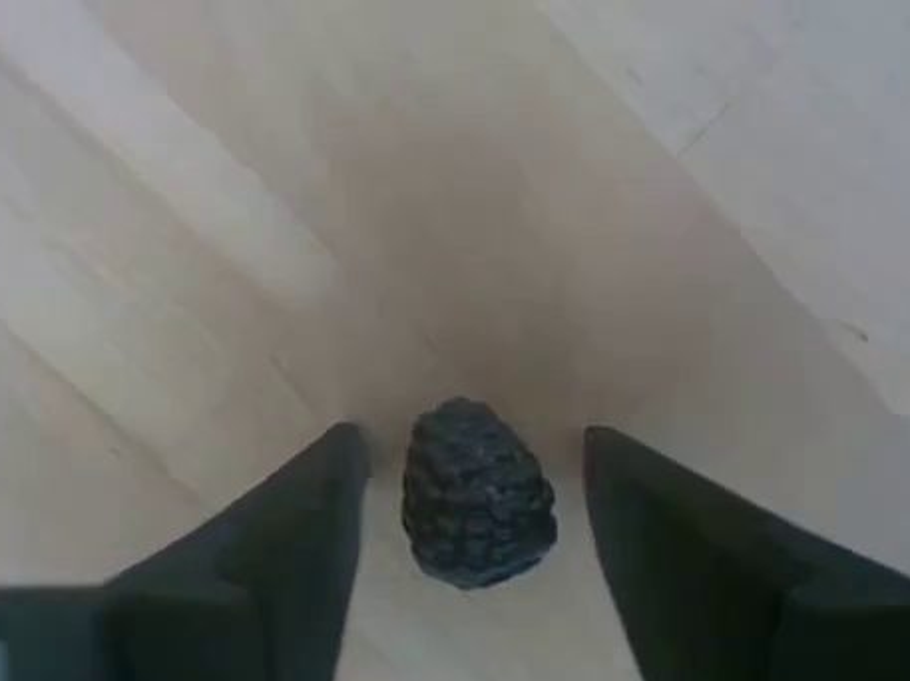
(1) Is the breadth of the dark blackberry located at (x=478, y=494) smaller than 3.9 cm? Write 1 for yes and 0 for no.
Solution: 1
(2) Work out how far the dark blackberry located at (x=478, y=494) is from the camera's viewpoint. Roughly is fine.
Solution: 8 cm.
